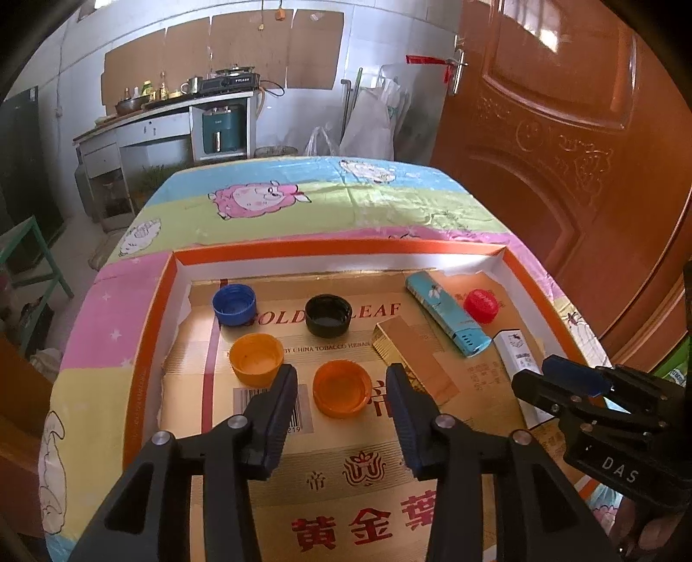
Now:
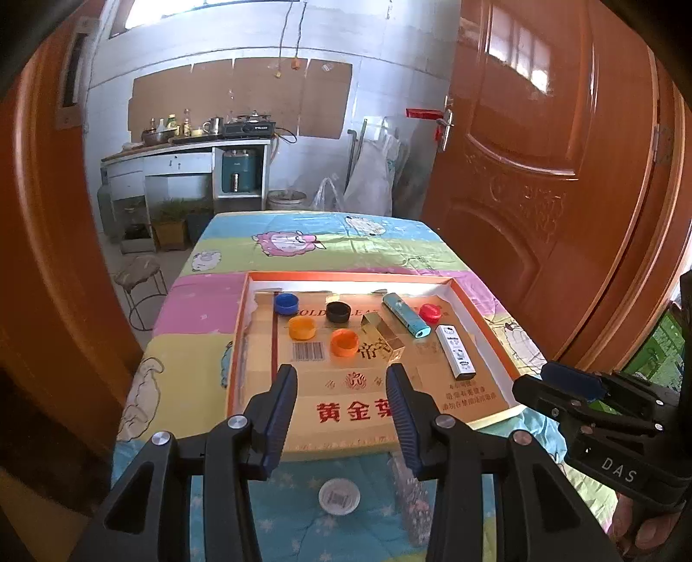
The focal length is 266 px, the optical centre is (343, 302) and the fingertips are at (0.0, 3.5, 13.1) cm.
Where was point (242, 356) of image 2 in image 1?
[153, 420]
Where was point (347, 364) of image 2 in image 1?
[347, 433]
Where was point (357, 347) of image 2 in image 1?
[366, 393]
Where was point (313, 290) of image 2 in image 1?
[285, 273]
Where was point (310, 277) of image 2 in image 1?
[280, 251]
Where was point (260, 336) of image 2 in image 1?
[186, 374]
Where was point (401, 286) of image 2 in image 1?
[431, 259]
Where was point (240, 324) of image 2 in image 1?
[147, 354]
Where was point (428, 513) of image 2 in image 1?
out of view
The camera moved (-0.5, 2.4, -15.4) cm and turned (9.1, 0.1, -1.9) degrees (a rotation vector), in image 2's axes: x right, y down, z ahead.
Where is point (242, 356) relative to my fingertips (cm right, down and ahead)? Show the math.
In image 1: (153, 420)
Lens distortion: too large to triangulate
Depth by eye: about 25.0 cm
Right of the camera: about -10.2 cm
Down from the camera: about 5.5 cm
Offset = (right, down, depth) - fingertips = (-10.2, 5.5, 25.0) - (0.0, 3.5, 13.1) = (-10.2, 2.0, 11.9) cm
Between the fingers? no
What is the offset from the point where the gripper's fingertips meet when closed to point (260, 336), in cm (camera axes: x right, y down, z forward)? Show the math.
In image 1: (186, 374)
Lens distortion: too large to triangulate
Depth by eye: about 27.7 cm
Right of the camera: about -9.1 cm
Down from the camera: about 3.7 cm
Offset = (right, down, depth) - fingertips = (-9.1, 3.7, 27.7) - (0.0, 3.5, 13.1) = (-9.1, 0.2, 14.6) cm
Between the fingers? no
